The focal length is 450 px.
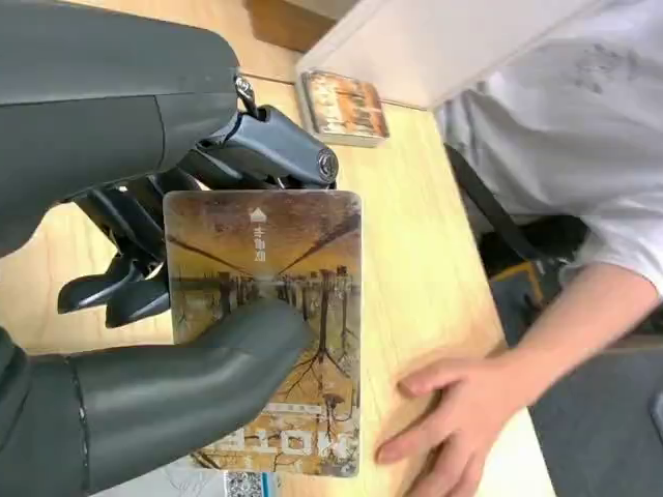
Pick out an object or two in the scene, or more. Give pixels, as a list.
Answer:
- card [326, 295]

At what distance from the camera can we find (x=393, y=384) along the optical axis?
13.78 inches

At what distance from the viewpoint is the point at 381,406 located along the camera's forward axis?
1.099 ft

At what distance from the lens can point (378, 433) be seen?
0.326 m

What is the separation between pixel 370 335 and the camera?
34.9 centimetres

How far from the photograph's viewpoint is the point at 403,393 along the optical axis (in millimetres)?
351
